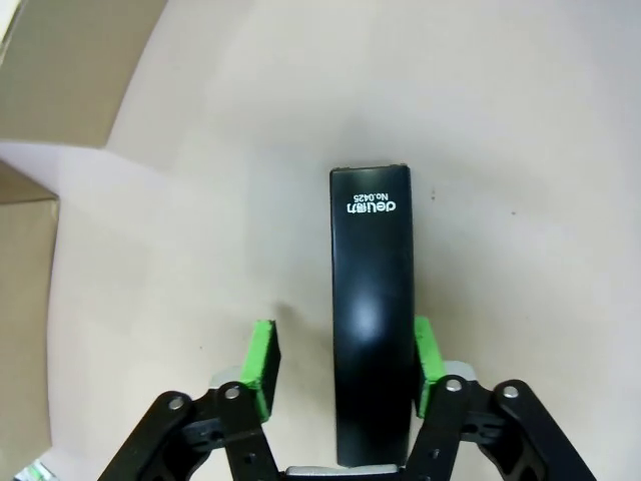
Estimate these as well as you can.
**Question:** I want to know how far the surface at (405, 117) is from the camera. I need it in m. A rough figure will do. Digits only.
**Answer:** 0.15

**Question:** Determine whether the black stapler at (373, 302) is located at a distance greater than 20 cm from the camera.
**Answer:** No

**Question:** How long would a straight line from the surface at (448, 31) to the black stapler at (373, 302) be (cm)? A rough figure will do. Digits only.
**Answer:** 12

